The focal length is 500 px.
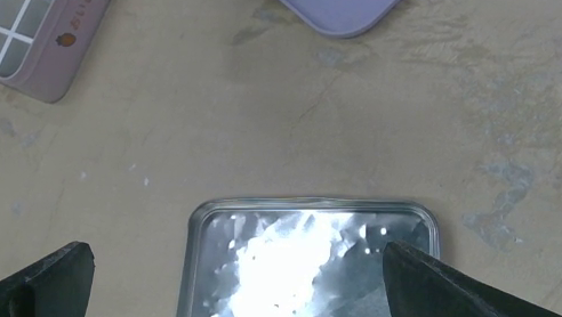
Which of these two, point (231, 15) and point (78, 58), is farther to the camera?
point (78, 58)

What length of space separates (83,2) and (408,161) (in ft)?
1.102

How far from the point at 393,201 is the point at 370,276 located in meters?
0.054

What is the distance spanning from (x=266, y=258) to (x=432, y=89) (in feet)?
0.557

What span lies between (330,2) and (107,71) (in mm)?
219

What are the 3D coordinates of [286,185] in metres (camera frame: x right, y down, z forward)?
(0.003, 0.021, 0.381)

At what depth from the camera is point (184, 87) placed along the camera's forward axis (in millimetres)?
438

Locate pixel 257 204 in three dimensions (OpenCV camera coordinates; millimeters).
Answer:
(-19, 36, 380)

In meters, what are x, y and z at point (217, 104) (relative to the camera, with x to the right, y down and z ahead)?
(-0.054, -0.045, 0.423)

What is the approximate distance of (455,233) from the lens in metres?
0.333

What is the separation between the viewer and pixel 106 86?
0.470 m

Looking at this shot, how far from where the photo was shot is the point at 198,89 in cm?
43.3

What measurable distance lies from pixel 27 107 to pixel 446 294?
499 millimetres

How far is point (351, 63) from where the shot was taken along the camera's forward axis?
392 millimetres

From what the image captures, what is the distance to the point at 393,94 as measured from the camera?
1.228 feet

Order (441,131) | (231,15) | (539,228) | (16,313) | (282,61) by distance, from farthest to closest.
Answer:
(231,15), (282,61), (441,131), (539,228), (16,313)

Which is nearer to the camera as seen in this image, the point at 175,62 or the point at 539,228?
the point at 539,228

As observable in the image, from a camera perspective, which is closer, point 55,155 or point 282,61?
point 282,61

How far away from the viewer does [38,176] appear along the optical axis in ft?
1.537

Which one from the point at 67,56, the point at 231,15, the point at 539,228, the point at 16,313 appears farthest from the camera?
the point at 67,56

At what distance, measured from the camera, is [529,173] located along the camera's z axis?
1.078 ft

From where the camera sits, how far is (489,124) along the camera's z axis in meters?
0.345

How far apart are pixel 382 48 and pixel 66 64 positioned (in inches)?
11.66
